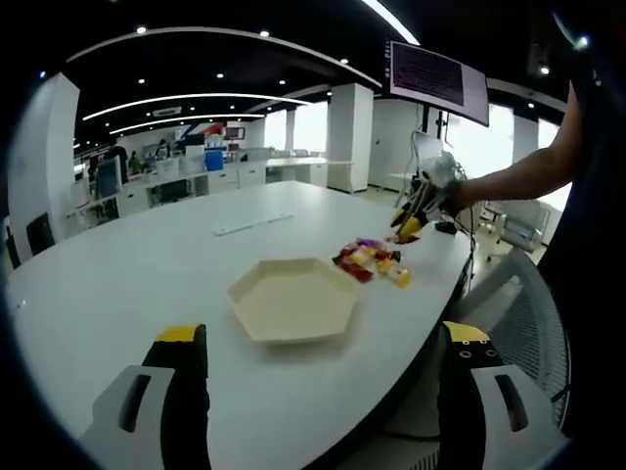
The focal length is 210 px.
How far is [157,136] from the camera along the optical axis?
447.1cm

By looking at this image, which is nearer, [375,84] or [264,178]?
[264,178]

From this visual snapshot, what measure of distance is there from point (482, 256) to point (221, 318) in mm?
2814

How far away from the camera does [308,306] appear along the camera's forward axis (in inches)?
13.03

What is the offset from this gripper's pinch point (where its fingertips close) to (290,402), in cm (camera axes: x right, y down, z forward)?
(-3.3, 13.9, 5.5)

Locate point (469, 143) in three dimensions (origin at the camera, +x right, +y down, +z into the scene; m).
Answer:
(3.143, -1.985, 3.183)

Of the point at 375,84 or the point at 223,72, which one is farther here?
the point at 375,84

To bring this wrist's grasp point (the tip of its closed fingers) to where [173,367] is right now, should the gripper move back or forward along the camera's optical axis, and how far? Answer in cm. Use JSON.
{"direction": "back", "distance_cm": 6.8}

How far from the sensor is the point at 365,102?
3.901 m

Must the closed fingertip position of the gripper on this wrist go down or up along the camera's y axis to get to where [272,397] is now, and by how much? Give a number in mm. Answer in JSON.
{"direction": "down", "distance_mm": 135}

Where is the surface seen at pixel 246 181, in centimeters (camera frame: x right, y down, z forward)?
(-93.9, -71.0, 244.2)

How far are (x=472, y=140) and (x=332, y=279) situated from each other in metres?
4.687

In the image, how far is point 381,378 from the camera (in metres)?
0.212

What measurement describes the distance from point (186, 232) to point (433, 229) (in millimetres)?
882

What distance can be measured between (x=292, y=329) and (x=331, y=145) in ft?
15.849

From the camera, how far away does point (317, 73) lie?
11.686ft

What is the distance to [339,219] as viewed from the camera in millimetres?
736

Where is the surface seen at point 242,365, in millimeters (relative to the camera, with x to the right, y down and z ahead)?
(-103, 167, 219)

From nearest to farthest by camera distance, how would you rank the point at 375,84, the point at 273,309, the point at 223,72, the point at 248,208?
1. the point at 273,309
2. the point at 248,208
3. the point at 223,72
4. the point at 375,84

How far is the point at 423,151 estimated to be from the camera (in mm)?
871

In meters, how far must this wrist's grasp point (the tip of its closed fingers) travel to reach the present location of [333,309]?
0.216

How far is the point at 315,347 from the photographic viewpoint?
26.1cm

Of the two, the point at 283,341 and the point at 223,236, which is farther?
the point at 223,236

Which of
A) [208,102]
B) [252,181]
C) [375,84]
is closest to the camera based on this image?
[252,181]

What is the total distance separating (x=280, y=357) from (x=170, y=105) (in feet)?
21.882

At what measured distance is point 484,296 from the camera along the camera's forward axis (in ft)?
0.889

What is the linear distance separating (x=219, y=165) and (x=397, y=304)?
253.0 cm
